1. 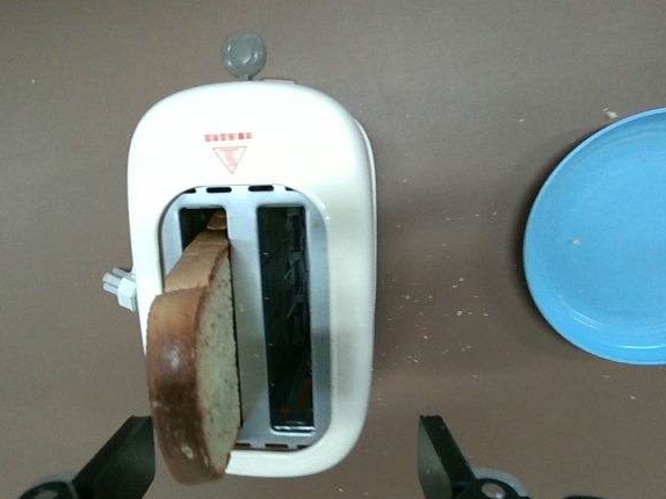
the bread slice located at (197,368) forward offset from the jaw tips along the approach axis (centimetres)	2.0
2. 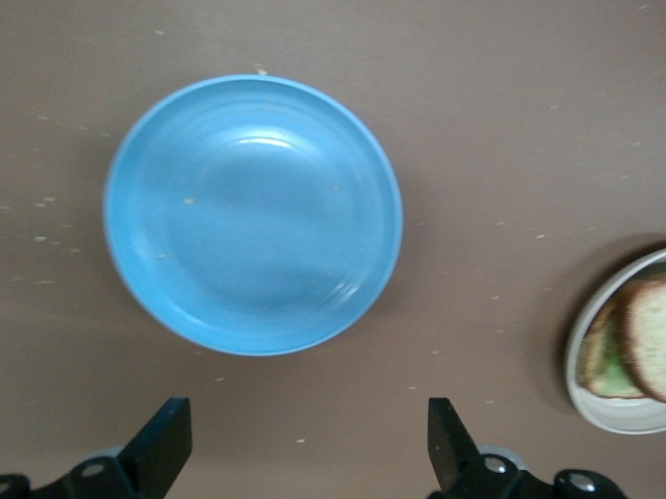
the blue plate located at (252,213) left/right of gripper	left
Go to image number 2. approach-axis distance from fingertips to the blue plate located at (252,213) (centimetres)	13.5
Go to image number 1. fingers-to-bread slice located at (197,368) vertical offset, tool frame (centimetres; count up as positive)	1.4
